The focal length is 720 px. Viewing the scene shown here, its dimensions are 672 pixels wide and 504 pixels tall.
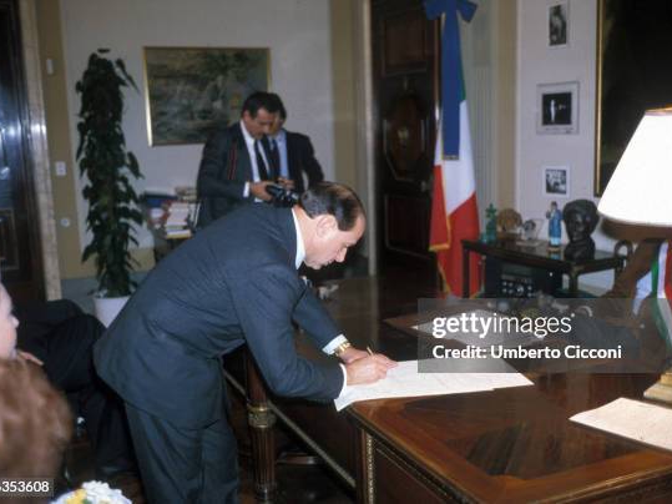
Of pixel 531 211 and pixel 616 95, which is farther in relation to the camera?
pixel 531 211

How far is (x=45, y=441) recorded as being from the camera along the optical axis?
87 cm

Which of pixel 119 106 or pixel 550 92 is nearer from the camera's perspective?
pixel 550 92

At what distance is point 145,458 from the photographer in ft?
6.63

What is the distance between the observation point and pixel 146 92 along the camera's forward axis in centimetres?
614

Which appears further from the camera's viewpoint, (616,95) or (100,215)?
(100,215)

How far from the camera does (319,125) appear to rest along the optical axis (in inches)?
269

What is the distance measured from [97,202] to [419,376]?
4023mm

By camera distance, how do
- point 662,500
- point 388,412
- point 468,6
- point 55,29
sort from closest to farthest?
point 662,500 → point 388,412 → point 468,6 → point 55,29

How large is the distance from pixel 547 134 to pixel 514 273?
3.14 ft

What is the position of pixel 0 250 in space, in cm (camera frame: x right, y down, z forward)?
(-265, -1, 572)

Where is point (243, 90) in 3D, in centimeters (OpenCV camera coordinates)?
(-83, -145, 646)

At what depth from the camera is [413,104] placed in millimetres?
5662

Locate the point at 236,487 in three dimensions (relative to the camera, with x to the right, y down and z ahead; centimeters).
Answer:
(-32, 75, 229)

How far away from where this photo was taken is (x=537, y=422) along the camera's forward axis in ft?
5.26

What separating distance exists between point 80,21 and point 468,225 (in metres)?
3.59

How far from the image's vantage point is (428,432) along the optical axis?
1570 mm

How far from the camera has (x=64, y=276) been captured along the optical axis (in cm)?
613

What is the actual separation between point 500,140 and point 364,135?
186cm

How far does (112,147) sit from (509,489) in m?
4.57

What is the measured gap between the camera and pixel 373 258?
21.6 feet

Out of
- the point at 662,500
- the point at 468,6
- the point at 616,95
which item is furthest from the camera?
the point at 468,6

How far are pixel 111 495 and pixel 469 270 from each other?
3.60 m
